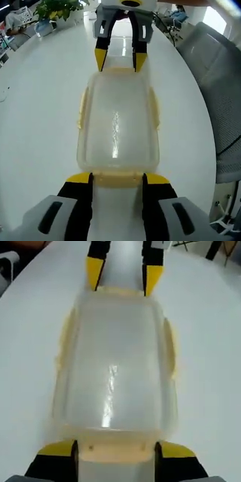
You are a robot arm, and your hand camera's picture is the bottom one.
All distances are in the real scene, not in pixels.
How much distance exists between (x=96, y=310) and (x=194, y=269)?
0.919ft

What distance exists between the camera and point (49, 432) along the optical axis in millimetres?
120

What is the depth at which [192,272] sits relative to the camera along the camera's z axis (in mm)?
294

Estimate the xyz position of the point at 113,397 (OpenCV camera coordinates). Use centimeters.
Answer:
(-0.6, 3.2, 14.2)

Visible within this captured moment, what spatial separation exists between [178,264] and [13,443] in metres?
0.419

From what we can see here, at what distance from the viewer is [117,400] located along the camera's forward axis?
14.1cm

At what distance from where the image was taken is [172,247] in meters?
0.366

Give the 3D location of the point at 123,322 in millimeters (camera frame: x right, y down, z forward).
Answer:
(3, -45, 186)

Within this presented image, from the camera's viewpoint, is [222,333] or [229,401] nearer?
[229,401]

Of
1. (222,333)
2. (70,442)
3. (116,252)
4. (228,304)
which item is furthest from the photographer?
(116,252)

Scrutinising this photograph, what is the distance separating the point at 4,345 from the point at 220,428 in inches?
10.33

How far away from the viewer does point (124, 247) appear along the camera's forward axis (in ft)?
1.012

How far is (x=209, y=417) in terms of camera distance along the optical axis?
145mm

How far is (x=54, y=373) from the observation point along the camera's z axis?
0.146 m

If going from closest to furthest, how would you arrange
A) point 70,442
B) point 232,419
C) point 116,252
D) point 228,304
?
point 70,442, point 232,419, point 228,304, point 116,252

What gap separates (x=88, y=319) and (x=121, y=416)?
114 mm

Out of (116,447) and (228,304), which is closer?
(116,447)

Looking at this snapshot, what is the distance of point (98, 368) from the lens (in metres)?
0.154

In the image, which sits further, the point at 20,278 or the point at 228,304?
the point at 228,304

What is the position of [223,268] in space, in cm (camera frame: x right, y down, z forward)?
(33.2, -30.6, 37.9)

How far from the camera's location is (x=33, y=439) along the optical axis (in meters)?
0.114

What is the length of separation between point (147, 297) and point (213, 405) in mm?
164

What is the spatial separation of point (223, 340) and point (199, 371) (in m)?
0.080
